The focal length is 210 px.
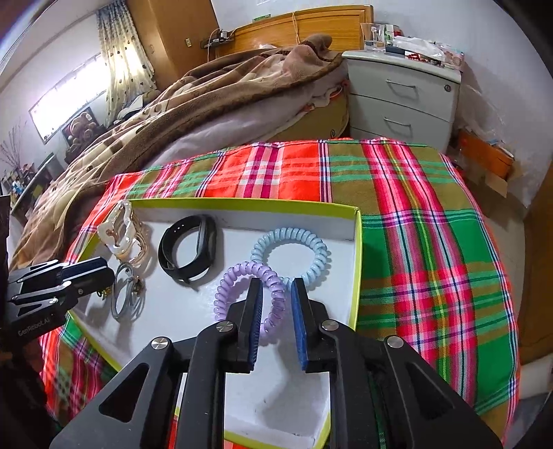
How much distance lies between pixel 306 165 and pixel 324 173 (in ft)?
0.08

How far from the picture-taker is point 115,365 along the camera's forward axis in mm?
119

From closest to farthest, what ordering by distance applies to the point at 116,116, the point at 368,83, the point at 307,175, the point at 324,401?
the point at 324,401 < the point at 307,175 < the point at 368,83 < the point at 116,116

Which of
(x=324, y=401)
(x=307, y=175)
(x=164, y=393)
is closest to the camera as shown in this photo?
(x=164, y=393)

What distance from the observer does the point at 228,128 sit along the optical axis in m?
0.47

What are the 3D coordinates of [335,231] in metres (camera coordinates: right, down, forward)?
(0.044, 0.000, 0.151)

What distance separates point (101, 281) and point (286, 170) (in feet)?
0.69

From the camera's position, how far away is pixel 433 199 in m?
0.16

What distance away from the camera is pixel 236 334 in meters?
0.07

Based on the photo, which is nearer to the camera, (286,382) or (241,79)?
(286,382)

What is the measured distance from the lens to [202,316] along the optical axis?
0.14m

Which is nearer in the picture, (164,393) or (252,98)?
(164,393)

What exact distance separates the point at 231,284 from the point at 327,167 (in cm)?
15.1

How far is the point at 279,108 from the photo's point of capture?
518mm

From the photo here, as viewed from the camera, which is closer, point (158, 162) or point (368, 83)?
point (158, 162)

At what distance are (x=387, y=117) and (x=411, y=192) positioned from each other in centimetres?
59.9

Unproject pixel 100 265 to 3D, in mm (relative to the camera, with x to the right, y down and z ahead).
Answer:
(-174, 33, 159)

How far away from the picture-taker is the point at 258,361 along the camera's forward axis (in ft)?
0.38

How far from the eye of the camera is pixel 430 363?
0.09 m

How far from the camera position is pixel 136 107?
158.4 cm

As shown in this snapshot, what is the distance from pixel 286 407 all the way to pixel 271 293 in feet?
0.24

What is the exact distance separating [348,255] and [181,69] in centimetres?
202.8

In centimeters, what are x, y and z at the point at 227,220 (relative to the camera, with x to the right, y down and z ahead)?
(-4.1, -1.0, 18.1)
